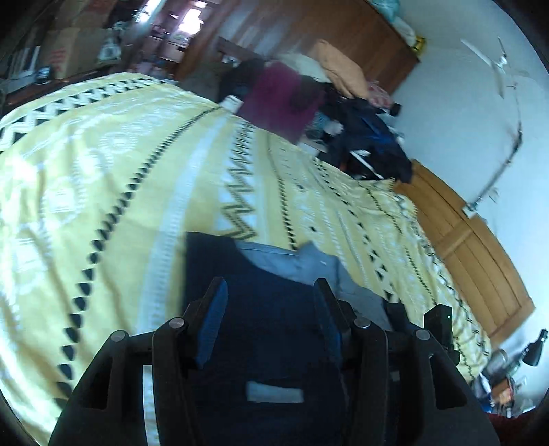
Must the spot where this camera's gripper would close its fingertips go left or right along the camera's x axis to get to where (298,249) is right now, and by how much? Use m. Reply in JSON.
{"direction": "right", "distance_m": 0.053}

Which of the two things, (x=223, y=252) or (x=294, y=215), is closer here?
(x=223, y=252)

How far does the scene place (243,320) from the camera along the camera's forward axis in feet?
0.810

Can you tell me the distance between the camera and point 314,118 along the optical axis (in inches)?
53.53

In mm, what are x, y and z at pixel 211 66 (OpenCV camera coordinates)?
(-453, -1217, 1173)

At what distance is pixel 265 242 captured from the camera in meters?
0.397

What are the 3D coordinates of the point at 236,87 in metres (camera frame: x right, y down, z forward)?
(-0.237, -0.960, 1.165)

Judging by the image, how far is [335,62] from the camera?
3.695 ft

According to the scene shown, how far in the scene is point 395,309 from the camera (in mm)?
489

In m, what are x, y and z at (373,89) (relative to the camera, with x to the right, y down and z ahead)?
(0.904, -1.276, 1.429)

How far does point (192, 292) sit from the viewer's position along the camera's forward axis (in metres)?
0.236

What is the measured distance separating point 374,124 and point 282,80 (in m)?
0.793

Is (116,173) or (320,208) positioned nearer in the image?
(116,173)

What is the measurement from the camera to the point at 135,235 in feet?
0.768

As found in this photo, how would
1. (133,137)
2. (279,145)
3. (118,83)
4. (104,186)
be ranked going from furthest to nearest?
1. (279,145)
2. (118,83)
3. (133,137)
4. (104,186)

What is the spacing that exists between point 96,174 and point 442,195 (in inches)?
66.62

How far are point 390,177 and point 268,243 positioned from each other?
1.424 m

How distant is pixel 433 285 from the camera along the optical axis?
75.6 centimetres

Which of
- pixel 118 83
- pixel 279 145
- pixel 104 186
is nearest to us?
pixel 104 186

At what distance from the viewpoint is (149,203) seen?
28.2 centimetres

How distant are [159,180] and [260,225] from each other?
0.215 m

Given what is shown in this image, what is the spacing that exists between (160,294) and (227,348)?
0.096 metres

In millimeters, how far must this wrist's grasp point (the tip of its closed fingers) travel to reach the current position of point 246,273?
180

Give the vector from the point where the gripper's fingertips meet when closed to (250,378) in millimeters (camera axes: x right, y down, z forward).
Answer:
(-24, 127, 62)

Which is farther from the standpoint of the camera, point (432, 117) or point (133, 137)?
point (432, 117)

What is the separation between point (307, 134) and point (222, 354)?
1502 mm

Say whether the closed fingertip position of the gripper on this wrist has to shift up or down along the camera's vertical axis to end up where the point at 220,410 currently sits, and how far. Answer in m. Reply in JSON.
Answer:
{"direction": "down", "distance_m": 0.137}
